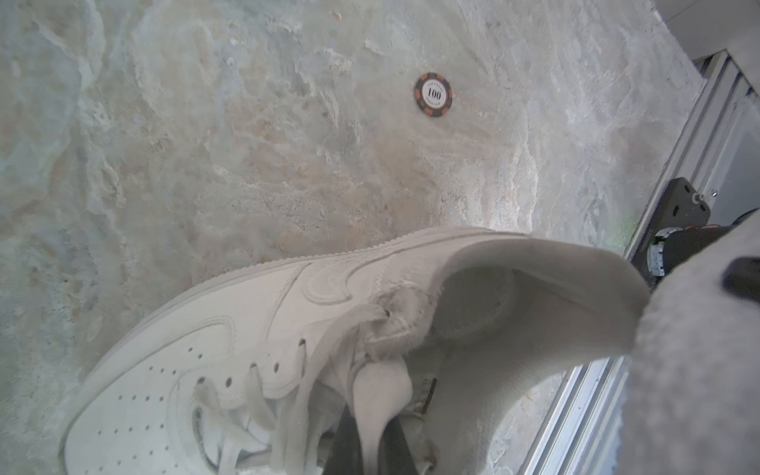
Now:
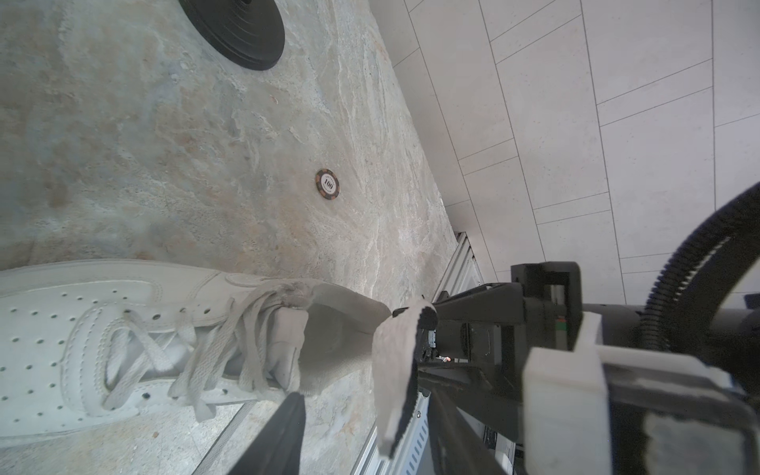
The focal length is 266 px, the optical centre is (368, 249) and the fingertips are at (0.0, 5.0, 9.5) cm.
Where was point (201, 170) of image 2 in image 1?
[284, 154]
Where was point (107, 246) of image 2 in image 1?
[235, 261]
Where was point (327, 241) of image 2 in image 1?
[448, 174]
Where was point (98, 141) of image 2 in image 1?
[197, 168]
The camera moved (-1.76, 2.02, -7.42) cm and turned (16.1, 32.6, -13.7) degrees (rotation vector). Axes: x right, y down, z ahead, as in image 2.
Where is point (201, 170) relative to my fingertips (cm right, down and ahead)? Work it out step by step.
Match in image 1: (284, 154)
Lens distortion: small
Corrected for the turn = (284, 154) rotated by (-16.1, -32.6, 13.7) degrees = (102, 168)
Disparity in x = 102 − 201 = -99 px
Pixels from centre = 102 − 368 = -266 px
Depth = (focal length × move right − pixels from centre × move ahead) ÷ disparity = (266 × (-1.76) − (-266) × (-7.42)) ÷ (-99) = (-468.16 − 1973.72) ÷ (-99) = -2441.88 ÷ (-99) = 24.7 cm
Right of the camera ≈ -15.6 cm
Down from the camera ≈ -6.8 cm
Offset = (right, down, depth) − fingertips = (-15.6, -6.8, 24.7) − (0.0, 5.0, 9.5) = (-15.6, -11.8, 15.2) cm
If I closed now, would that point be between the fingertips? no
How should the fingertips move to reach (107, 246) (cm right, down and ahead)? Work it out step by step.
Match in image 1: (235, 261)
Lens distortion: small
Corrected for the turn = (235, 261) rotated by (-16.1, -32.6, 13.7) degrees = (-108, 292)
Disparity in x = -108 − 107 = -215 px
Pixels from centre = -108 − 368 = -476 px
Depth = (focal length × move right − pixels from centre × move ahead) ÷ disparity = (266 × (-1.76) − (-476) × (-7.42)) ÷ (-215) = (-468.16 − 3531.92) ÷ (-215) = -4000.08 ÷ (-215) = 18.6 cm
Right of the camera = (x − centre x) × depth ÷ focal length = (107 − 368) × 18.6 ÷ 266 = -18.3 cm
Down from the camera = (y − centre y) × depth ÷ focal length = (246 − 249) × 18.6 ÷ 266 = -0.2 cm
Offset = (right, down, depth) − fingertips = (-18.3, -0.2, 18.6) − (0.0, 5.0, 9.5) = (-18.3, -5.2, 9.1) cm
If I closed now, would that point be between the fingertips? no
